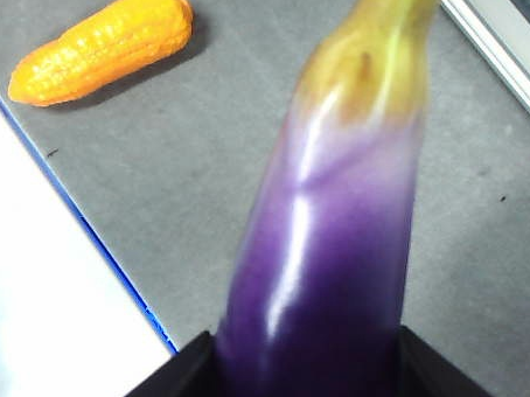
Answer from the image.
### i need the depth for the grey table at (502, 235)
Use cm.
~39.1 cm

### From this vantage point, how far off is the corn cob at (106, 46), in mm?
~359 mm

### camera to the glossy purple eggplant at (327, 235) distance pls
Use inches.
~3.8 in

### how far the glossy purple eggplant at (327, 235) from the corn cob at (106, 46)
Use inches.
~12.6 in

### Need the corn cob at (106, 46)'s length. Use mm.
~141 mm

